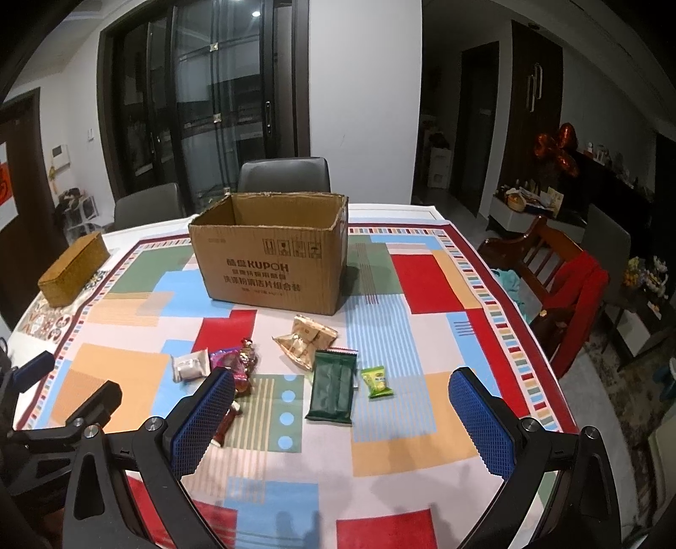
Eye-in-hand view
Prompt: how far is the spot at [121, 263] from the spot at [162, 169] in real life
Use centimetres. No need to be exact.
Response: 133cm

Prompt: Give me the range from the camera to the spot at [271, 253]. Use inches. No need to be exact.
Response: It's 14in away.

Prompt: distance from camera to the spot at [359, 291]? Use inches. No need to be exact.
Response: The camera is 18in from the spot at [359, 291].

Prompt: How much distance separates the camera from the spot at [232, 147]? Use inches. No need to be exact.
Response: Maybe 53in.

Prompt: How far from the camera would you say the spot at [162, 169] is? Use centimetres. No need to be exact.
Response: Depth: 141cm.

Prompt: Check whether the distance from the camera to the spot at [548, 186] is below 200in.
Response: Yes

